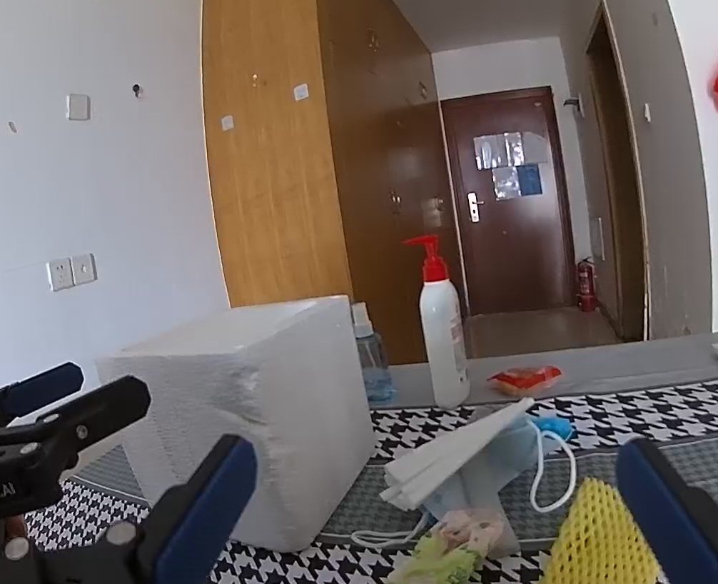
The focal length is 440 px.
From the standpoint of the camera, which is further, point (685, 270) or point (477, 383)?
point (685, 270)

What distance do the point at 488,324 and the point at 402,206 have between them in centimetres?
165.0

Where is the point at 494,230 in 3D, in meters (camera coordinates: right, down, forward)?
(1.199, -0.557, 3.771)

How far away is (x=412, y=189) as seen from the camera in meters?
2.58

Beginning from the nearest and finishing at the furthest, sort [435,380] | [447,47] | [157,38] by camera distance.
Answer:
[435,380] < [157,38] < [447,47]

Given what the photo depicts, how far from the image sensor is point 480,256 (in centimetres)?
385.4

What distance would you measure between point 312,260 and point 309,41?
34.06 inches

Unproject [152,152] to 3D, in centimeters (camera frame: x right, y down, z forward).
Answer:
(-79.0, -51.7, 145.3)

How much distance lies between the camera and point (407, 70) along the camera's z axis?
2.75 metres

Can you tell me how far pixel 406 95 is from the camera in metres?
2.62

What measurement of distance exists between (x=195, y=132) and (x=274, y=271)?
694 mm

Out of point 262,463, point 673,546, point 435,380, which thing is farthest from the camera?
point 435,380

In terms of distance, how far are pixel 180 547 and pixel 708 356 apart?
1.979 feet

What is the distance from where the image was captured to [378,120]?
2.09 meters

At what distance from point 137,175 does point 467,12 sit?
2.74 metres

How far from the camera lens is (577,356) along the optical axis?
0.55 metres

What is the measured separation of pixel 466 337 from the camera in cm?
336.2

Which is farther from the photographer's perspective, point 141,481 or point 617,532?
point 141,481

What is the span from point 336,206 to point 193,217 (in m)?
0.59

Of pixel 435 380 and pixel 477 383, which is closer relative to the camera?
pixel 435 380

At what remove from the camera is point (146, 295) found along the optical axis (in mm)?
1413

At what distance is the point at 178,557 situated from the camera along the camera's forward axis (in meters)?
0.07

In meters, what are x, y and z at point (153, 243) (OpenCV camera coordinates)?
(-0.751, -0.179, 1.454)
